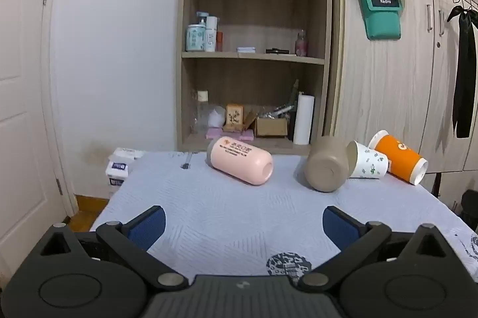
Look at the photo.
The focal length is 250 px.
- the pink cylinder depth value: 0.397 meters.
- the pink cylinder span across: 0.059 meters.
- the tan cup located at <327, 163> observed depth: 0.377 meters.
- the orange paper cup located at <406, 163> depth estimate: 0.431 meters.
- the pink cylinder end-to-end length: 0.125 meters.
